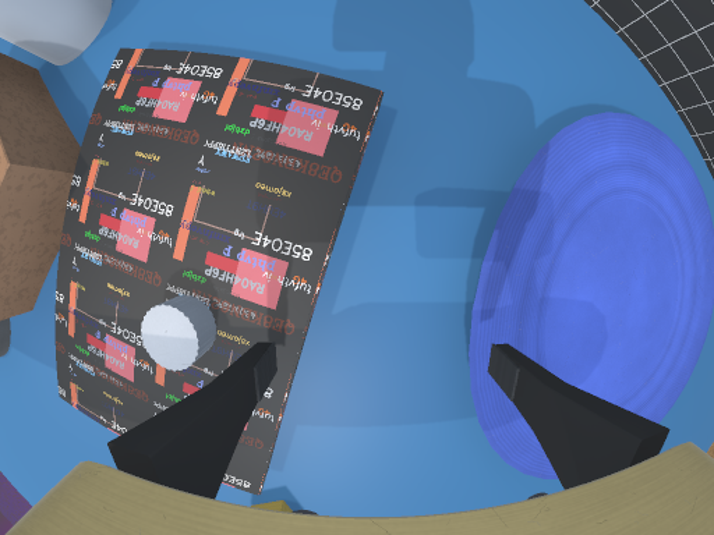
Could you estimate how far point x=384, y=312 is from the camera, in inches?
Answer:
6.3 inches
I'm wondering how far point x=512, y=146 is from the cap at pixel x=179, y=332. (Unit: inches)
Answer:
7.2 inches
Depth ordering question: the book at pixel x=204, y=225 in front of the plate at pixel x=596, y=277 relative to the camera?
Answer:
yep
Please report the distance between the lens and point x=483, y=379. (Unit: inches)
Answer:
5.9 inches
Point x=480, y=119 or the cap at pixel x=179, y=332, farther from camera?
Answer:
point x=480, y=119
